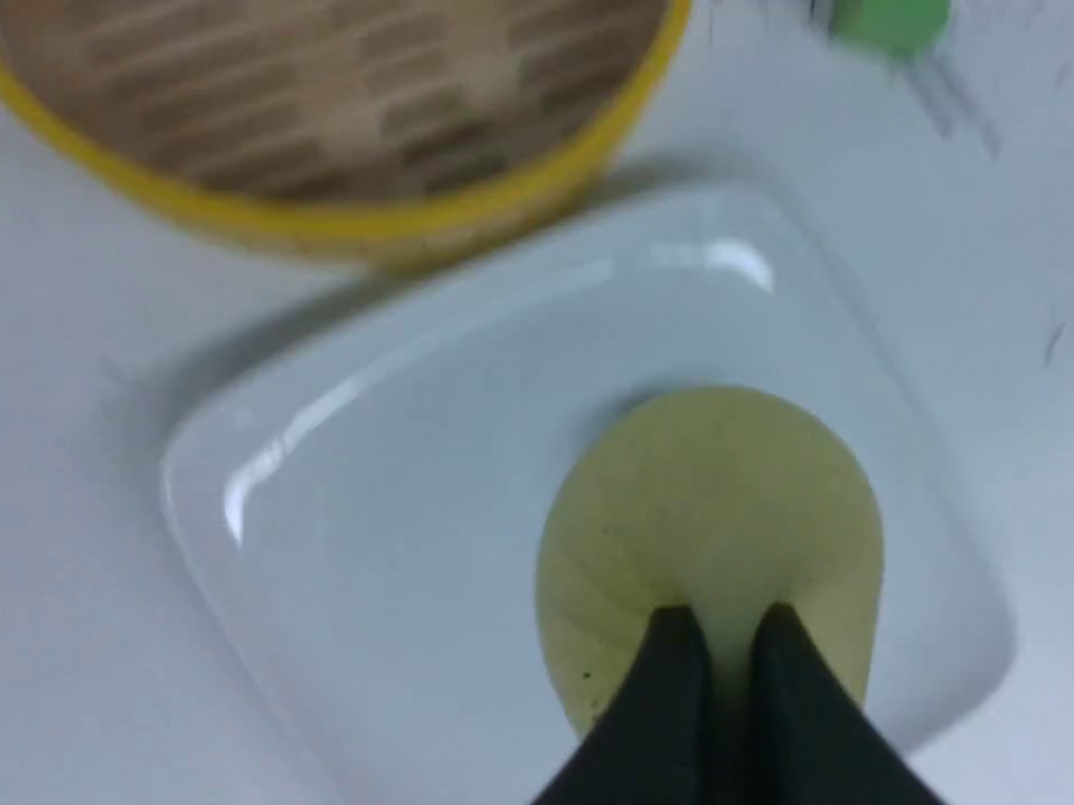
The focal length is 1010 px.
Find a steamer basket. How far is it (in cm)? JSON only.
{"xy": [382, 130], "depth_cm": 32.2}
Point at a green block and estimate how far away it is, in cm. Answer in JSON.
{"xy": [893, 35], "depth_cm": 37.7}
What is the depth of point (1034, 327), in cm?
40.3
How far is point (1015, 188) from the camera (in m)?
0.407
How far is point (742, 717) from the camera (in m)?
0.100
